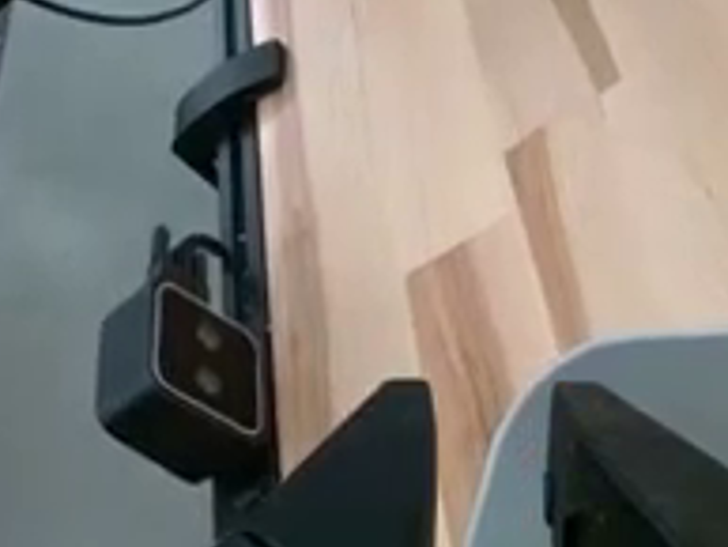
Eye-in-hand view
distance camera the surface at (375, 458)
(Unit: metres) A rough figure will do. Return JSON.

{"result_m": 0.09}

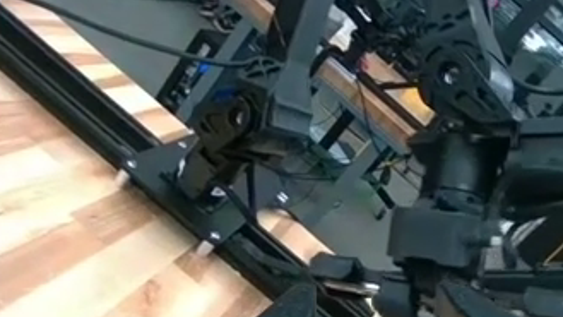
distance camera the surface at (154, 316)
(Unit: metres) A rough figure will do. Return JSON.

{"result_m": 0.44}

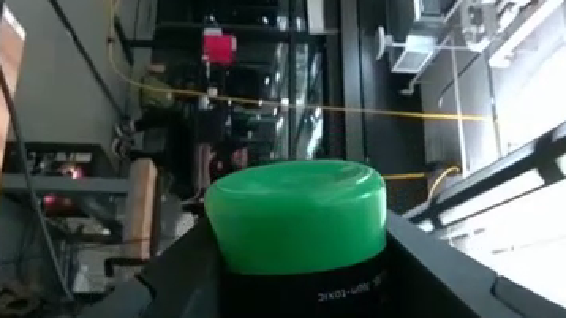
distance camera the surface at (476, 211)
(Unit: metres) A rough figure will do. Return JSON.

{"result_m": 2.81}

